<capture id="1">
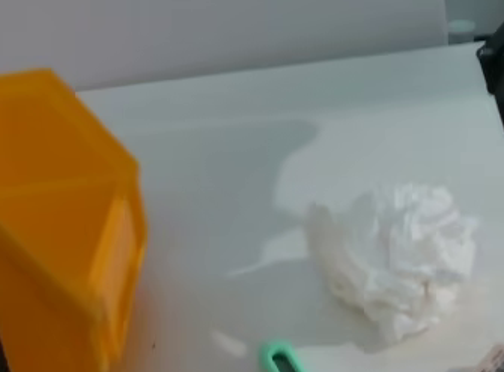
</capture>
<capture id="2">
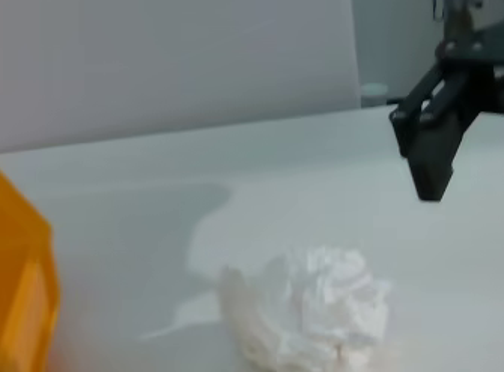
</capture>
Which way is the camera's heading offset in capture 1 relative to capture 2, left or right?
left
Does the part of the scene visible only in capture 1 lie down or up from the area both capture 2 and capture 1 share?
down
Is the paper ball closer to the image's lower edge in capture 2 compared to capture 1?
yes
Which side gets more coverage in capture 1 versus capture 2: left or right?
left
